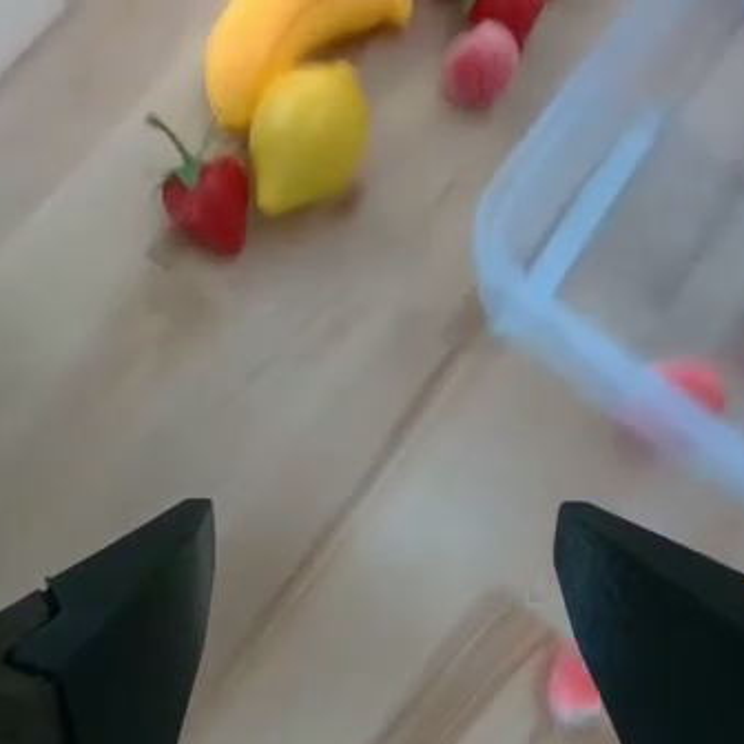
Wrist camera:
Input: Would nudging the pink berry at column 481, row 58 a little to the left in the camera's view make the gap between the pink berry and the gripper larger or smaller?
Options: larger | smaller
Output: smaller
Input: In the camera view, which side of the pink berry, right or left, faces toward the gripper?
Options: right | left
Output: left
